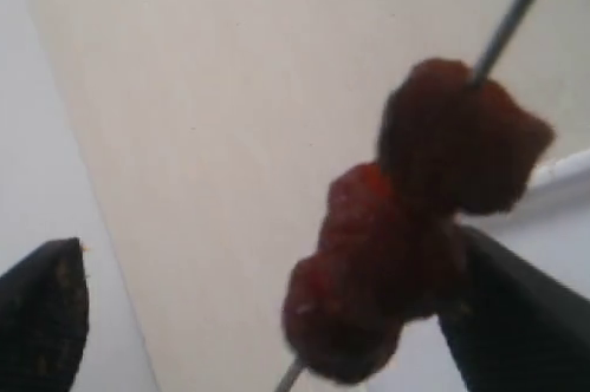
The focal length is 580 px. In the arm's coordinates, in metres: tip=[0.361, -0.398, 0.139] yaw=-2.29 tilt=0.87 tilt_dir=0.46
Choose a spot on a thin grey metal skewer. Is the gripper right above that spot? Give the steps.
Thin grey metal skewer: pixel (283, 389)
Where the gripper would land: (548, 187)
Offset right in the picture ≈ -0.146 m
Offset up in the picture ≈ -0.141 m
Picture right, in the arm's axes = (cos(yaw), sin(yaw)) = (cos(-2.29), sin(-2.29)) = (-0.659, -0.752)
Picture up, in the arm's axes = (-sin(yaw), cos(yaw)) = (0.752, -0.659)
Move = offset right × picture right + offset up × picture up = -0.146 × (-0.659, -0.752) + (-0.141) × (0.752, -0.659) = (-0.010, 0.203) m
Target = tip + move = (0.361, -0.398) + (-0.010, 0.203) = (0.351, -0.195) m
Distance to move = √((-0.010)² + 0.203²) = 0.203 m
Lined up (within 0.02 m)? 0.203 ≥ 0.02, so no
